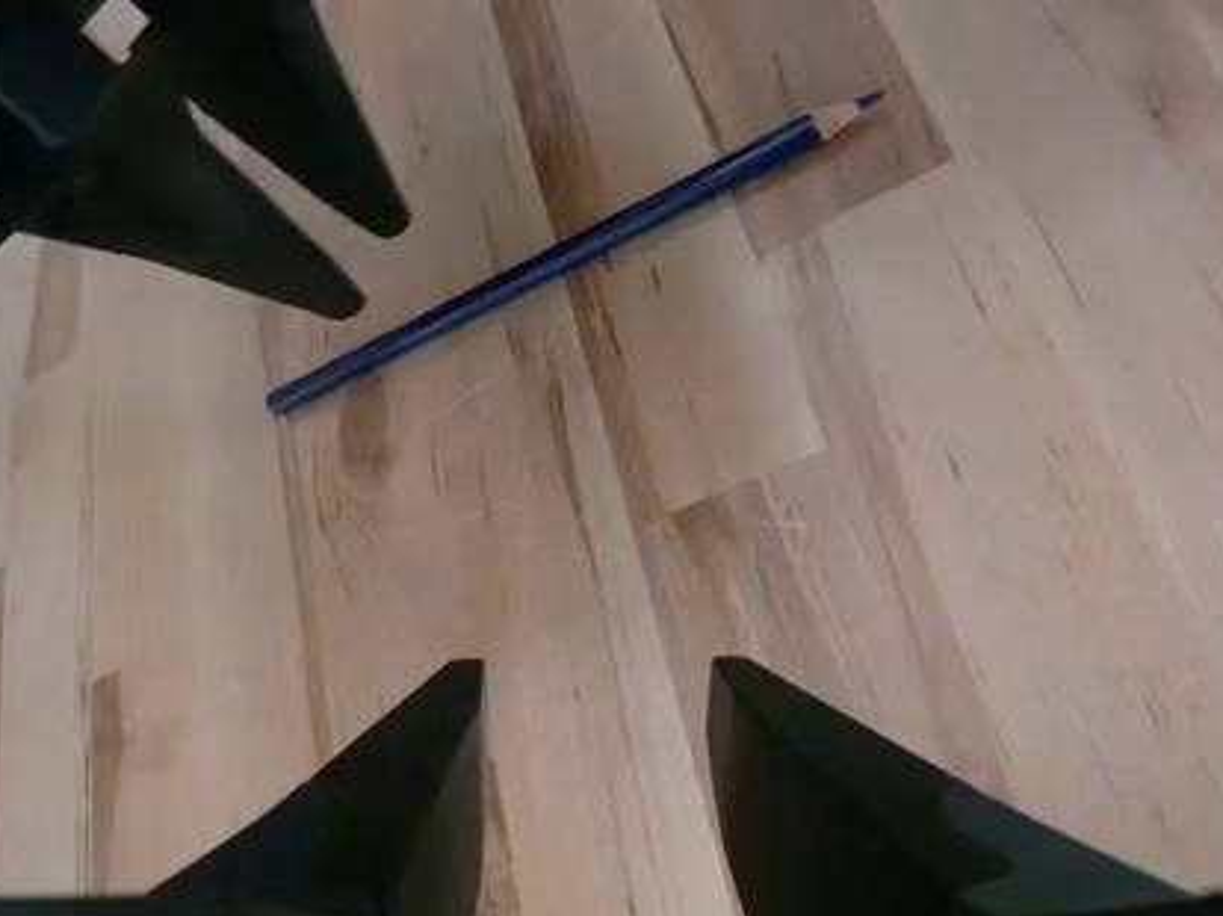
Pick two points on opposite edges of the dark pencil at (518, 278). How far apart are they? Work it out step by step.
Real size ≈ 17.4 cm
Endpoints: (271, 404), (880, 96)
Size in pixels = √((880 - 271)² + (404 - 96)²) = 682 px
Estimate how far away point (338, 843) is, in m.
0.064
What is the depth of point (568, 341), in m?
0.234
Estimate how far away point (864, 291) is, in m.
0.199
